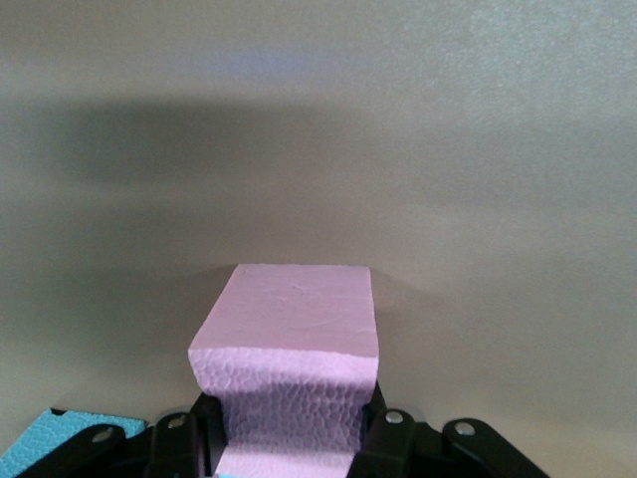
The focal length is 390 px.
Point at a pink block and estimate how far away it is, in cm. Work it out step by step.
Location: (284, 348)
Endpoints: (193, 371), (376, 371)
Span in pixels = 376 - 193 = 183 px
True span ≈ 5.7 cm
Depth = focal length · true span / span in pixels = 390 · 5.7 / 183 = 12.1 cm
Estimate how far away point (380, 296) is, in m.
0.18
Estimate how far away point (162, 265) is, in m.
0.18
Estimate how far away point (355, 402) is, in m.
0.12
